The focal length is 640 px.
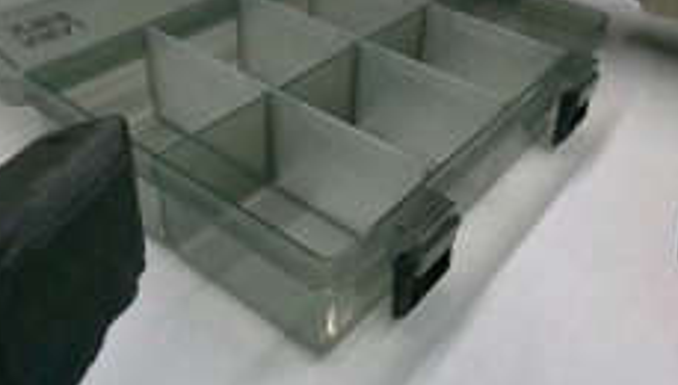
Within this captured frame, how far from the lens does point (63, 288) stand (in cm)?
7.7

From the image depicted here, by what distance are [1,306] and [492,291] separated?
16.5cm

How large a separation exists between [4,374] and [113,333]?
124 millimetres

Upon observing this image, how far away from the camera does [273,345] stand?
18.5cm

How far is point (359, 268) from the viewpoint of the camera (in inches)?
6.38

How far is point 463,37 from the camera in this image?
266 mm

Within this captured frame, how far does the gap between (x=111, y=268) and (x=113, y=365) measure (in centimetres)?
10.1

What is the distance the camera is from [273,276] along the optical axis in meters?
0.173

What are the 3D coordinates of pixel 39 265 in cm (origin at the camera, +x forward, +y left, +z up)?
(7.2, 3.3, -0.8)

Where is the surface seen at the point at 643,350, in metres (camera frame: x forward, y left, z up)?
(0.191, -0.092, -0.048)

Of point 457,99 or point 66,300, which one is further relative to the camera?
point 457,99

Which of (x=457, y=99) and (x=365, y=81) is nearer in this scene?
(x=457, y=99)

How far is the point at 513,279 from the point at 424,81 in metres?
0.077

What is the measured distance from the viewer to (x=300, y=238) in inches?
8.53

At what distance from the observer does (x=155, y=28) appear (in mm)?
235

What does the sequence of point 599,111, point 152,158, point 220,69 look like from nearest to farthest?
point 152,158, point 220,69, point 599,111

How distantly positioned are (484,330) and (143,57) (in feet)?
0.515

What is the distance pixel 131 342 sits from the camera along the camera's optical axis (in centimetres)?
18.3

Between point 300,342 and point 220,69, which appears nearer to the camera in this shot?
point 300,342

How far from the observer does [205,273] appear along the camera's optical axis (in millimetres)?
198

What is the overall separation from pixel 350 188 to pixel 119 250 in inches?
4.86

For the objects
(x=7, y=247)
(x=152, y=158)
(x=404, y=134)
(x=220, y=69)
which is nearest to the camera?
(x=7, y=247)

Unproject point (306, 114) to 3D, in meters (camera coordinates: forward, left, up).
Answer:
(0.204, 0.010, 0.025)
